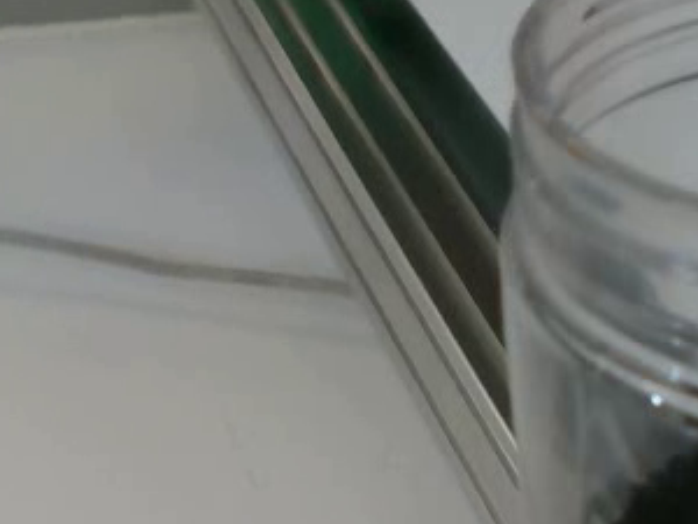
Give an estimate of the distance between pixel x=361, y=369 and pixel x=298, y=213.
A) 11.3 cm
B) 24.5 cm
A
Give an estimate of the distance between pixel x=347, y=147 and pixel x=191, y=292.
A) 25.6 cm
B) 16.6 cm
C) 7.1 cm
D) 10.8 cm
D
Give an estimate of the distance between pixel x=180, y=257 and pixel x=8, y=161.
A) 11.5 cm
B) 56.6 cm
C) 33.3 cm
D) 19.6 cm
A
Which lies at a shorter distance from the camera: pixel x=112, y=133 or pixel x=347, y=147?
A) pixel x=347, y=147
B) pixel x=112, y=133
A
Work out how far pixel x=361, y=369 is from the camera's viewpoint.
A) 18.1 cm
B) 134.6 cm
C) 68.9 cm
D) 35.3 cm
C
